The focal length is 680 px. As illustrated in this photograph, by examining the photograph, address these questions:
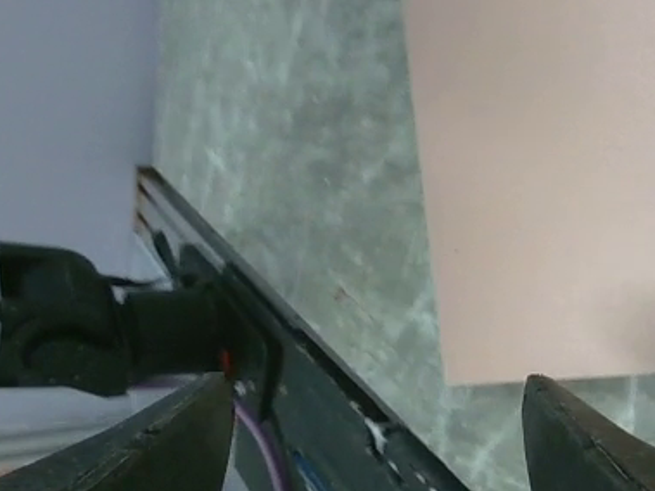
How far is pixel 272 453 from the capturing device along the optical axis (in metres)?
0.397

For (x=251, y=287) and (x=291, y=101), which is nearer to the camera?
(x=291, y=101)

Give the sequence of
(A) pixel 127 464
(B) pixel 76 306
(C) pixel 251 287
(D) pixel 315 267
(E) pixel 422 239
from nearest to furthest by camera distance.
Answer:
(A) pixel 127 464 < (E) pixel 422 239 < (D) pixel 315 267 < (B) pixel 76 306 < (C) pixel 251 287

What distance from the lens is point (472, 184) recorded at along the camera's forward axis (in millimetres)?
236

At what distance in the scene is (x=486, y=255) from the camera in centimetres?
22.9

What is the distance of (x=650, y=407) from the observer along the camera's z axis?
17.6 cm

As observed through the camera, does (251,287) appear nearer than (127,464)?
No

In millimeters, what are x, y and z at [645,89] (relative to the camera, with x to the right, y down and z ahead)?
(85, -42, 178)

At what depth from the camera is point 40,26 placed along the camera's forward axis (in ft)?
2.159

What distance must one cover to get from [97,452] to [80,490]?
15 mm

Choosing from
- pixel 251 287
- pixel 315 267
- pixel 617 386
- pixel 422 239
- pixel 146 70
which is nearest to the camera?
pixel 617 386

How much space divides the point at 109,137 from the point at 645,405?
2.075ft

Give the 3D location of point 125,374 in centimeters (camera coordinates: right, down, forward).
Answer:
(-12.5, 8.1, 43.3)

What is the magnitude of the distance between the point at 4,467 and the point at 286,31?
0.590 metres

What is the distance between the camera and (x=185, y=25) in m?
0.583

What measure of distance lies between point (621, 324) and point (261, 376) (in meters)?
0.264

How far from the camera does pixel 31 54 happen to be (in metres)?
0.662

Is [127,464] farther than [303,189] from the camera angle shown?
No

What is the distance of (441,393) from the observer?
266 millimetres

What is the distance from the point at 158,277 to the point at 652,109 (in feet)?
1.741

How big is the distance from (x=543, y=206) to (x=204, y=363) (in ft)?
1.023

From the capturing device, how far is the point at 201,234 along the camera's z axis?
0.555m

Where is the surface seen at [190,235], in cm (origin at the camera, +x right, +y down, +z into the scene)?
(-11.1, -0.7, 57.9)
